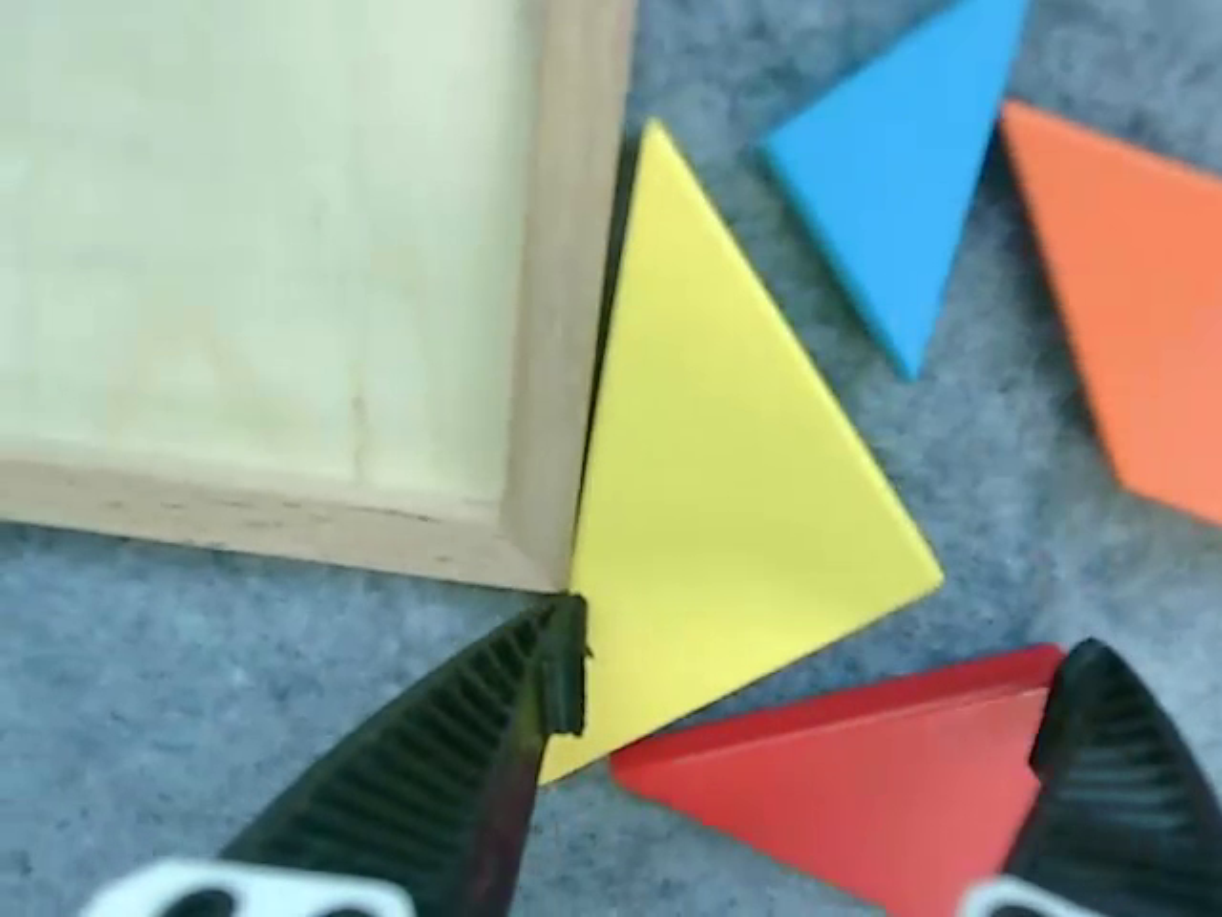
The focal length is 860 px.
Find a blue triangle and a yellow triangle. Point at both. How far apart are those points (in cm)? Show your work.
Blue triangle: pixel (881, 163), depth ≈ 9.2 cm
Yellow triangle: pixel (745, 533), depth ≈ 11.0 cm
Gap in the image plane ≈ 4.3 cm
Depth gap = 11.0 - 9.2 = 1.8 cm
Straight-line distance = sqrt(gap in the image plane^2 + depth gap^2) = sqrt(4.3^2 + 1.8^2) = 4.7 cm
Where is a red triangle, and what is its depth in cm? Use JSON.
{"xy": [892, 788], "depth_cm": 12.1}
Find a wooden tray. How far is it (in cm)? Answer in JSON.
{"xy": [302, 239], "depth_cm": 10.4}
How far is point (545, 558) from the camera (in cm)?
11.5
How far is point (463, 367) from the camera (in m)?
0.11
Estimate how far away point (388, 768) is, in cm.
8.9
